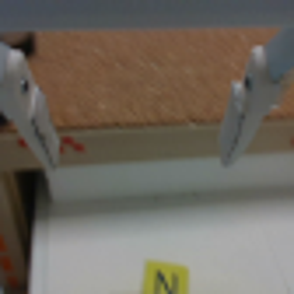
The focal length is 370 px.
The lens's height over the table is 30.8 centimetres.
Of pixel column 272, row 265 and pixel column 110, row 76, pixel column 272, row 265 is lower.
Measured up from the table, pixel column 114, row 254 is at 0.0 centimetres.
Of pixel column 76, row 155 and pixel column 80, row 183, pixel column 76, row 155 is higher.
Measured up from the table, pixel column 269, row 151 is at 7.9 centimetres.
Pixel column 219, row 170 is 3.5 centimetres above the table.
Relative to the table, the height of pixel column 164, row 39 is 9.4 centimetres.
